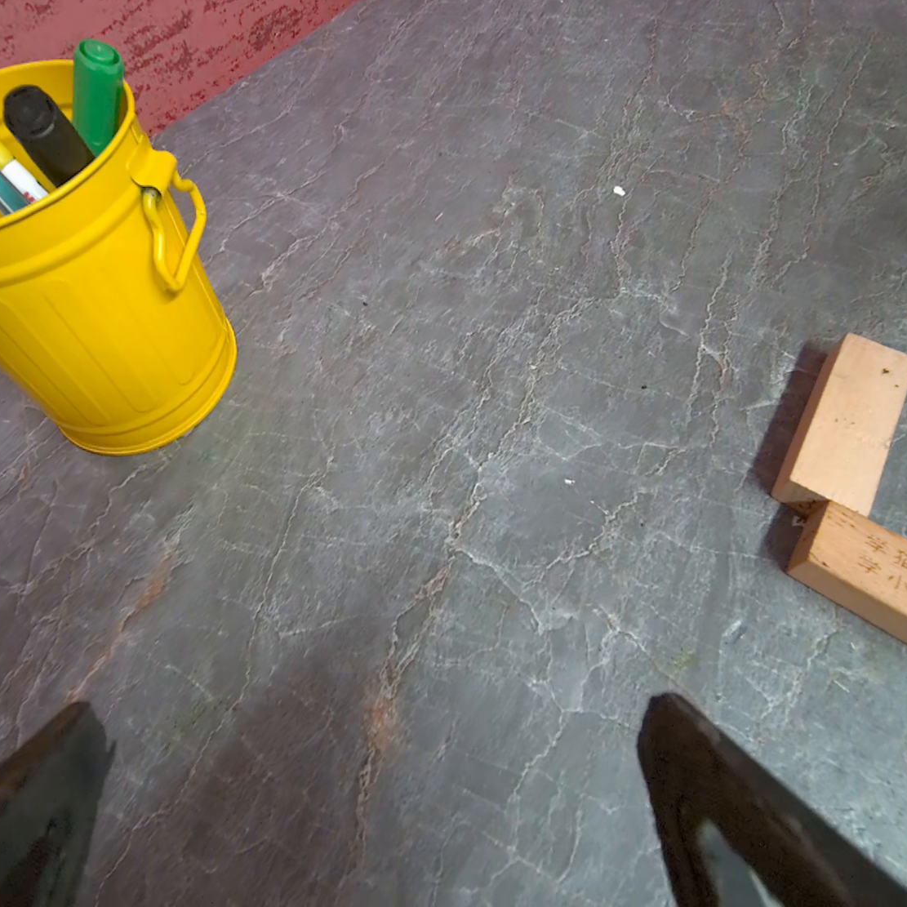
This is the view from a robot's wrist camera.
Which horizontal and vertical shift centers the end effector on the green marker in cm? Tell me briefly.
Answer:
8.7 cm to the left and 10.1 cm up should do it.
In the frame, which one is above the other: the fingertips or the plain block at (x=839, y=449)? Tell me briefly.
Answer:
The plain block at (x=839, y=449) appears above the fingertips in the frame.
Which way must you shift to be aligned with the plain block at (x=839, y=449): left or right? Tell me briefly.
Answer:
It's right for the plain block at (x=839, y=449).
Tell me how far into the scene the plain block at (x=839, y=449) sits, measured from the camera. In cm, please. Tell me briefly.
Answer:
The plain block at (x=839, y=449) sits about 19.8 cm away.
